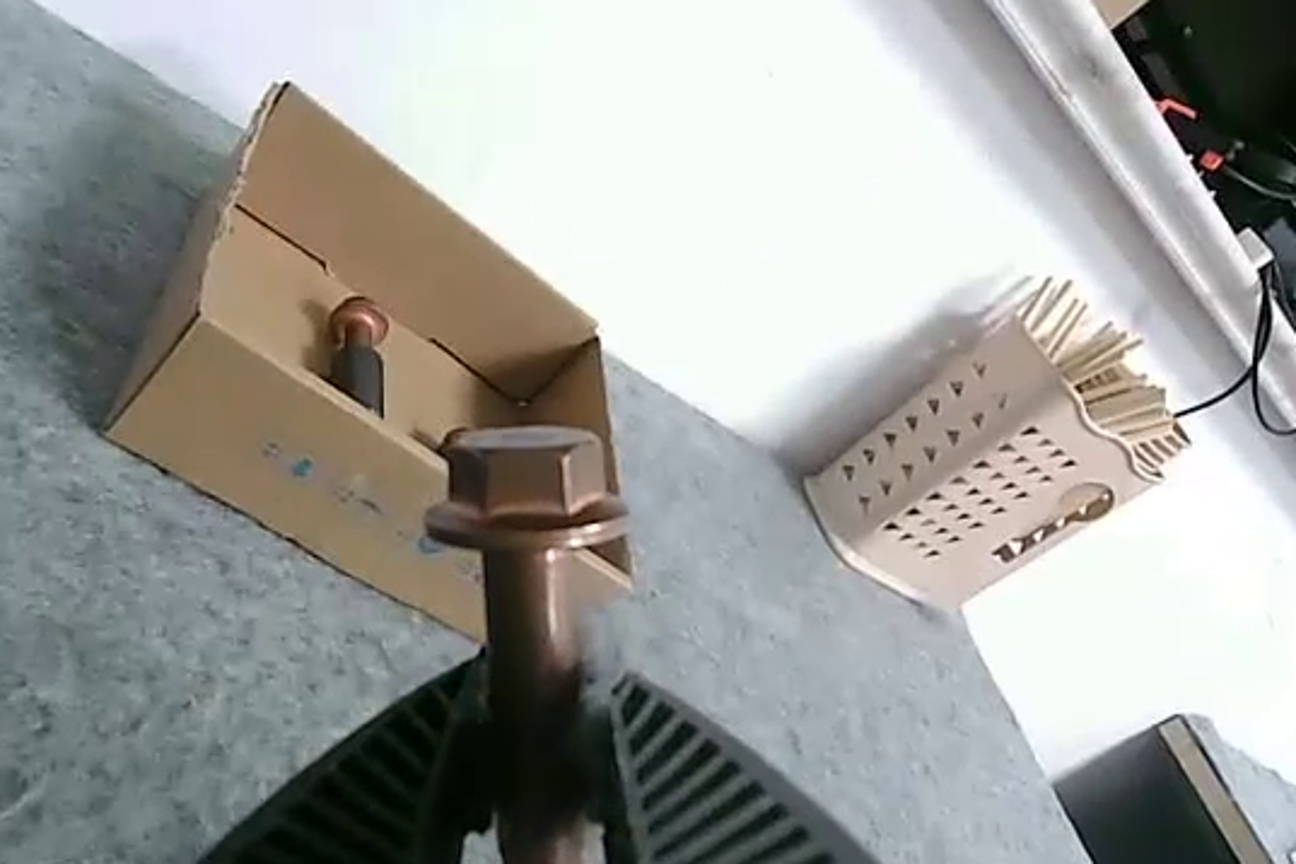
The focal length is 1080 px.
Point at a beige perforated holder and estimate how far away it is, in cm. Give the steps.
Pixel: (993, 464)
Edges: (869, 574), (1081, 399)
Size in pixels = sqrt((1081 - 869)^2 + (574 - 399)^2) = 275 px
Physical size ≈ 15.4 cm
Distance from the camera = focal length * physical size / size in pixels = 1080 * 15.4 / 275 = 60.5 cm
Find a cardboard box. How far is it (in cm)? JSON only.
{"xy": [317, 223], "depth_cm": 39.7}
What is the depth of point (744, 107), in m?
0.481
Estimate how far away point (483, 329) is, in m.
0.432
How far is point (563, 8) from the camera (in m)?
0.430
